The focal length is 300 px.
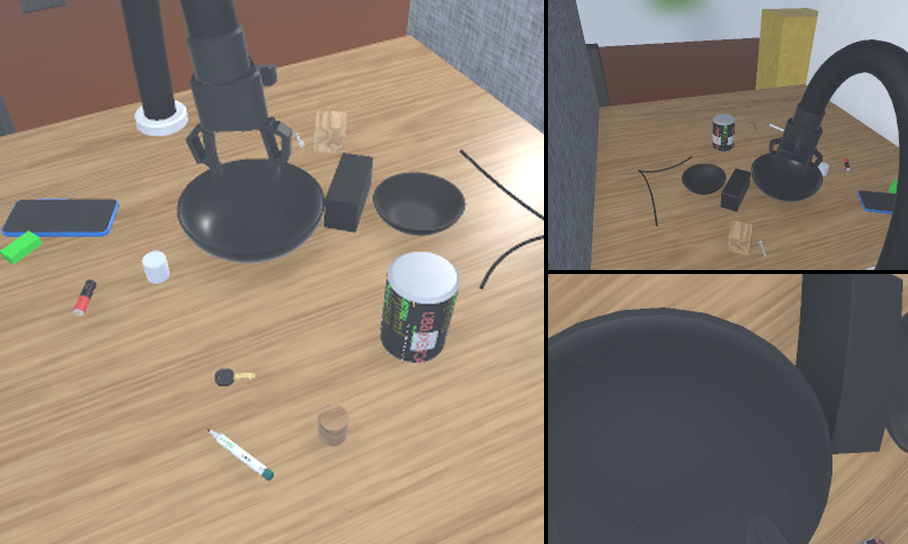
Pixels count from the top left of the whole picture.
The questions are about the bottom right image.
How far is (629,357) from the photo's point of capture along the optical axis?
0.14 metres

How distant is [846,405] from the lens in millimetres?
155

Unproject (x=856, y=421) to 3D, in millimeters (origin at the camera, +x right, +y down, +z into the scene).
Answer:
(74, 6, 161)

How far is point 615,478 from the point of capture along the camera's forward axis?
171 millimetres

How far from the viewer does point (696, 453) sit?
0.18 m

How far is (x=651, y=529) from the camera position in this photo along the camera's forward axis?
189 mm

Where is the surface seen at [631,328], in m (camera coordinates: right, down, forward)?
(-0.041, -0.036, 0.121)

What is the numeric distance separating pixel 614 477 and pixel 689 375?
7.9 cm

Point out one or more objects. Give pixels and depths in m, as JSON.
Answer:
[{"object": "block", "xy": [851, 347], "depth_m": 0.147}, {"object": "bowl", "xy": [649, 464], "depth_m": 0.177}]

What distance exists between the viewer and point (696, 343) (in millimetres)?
142

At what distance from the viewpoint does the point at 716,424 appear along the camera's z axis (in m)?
0.18

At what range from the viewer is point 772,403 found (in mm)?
167
